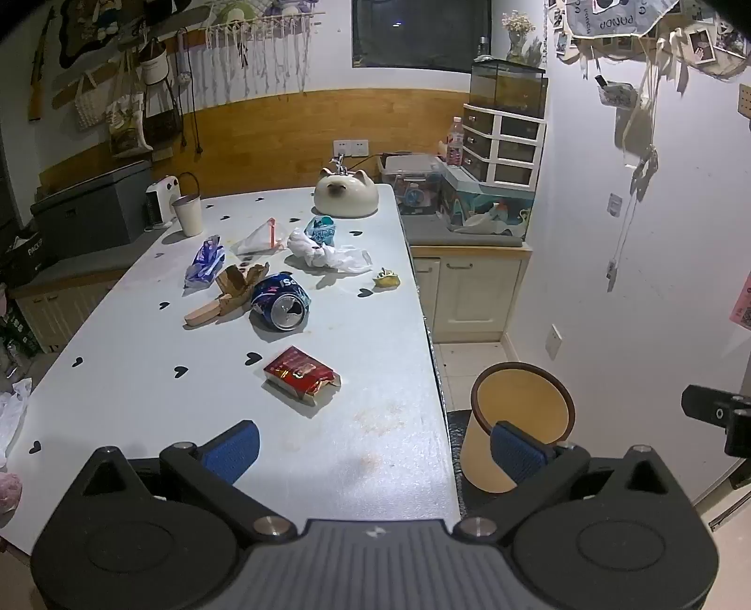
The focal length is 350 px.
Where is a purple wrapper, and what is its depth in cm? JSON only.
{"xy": [204, 261], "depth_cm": 66.7}
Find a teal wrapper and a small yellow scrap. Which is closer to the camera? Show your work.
Teal wrapper: at (322, 230), depth ≈ 69.8 cm
Small yellow scrap: at (386, 280), depth ≈ 60.4 cm
Comparison: 60.4 < 69.8
Closer: small yellow scrap
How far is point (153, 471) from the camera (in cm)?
8.2
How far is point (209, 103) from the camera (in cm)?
128.6
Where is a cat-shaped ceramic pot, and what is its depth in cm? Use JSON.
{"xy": [346, 195], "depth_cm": 82.0}
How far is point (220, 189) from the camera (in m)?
1.59
